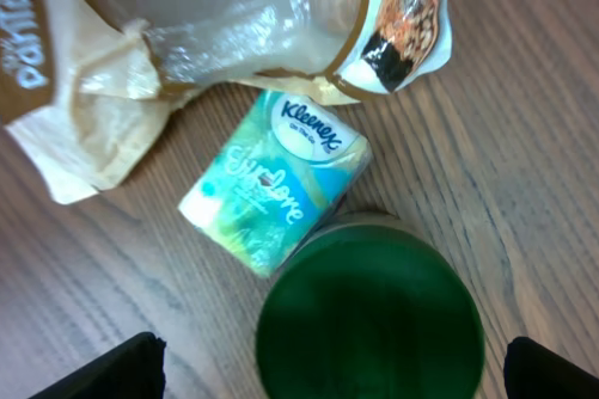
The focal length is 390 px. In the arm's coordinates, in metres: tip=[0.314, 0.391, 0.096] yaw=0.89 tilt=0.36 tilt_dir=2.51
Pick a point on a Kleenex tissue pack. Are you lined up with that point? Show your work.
Kleenex tissue pack: at (292, 160)
Spot straight below the gripper: (343, 333)
Offset right in the picture ≈ -0.022 m
Offset up in the picture ≈ 0.051 m
Picture right, in the arm's axes = (cos(yaw), sin(yaw)) = (cos(0.89), sin(0.89)) = (0.629, 0.777)
Picture up, in the arm's axes = (-sin(yaw), cos(yaw)) = (-0.777, 0.629)
Move = offset right · picture right + offset up · picture up = -0.022 · (0.629, 0.777) + 0.051 · (-0.777, 0.629) = (-0.053, 0.015) m
New position = tip + move = (0.314, 0.391) + (-0.053, 0.015) = (0.261, 0.406) m
Distance to move = √((-0.053)² + 0.015²) = 0.055 m
Lined up (within 0.02 m)? 0.055 ≥ 0.02, so no
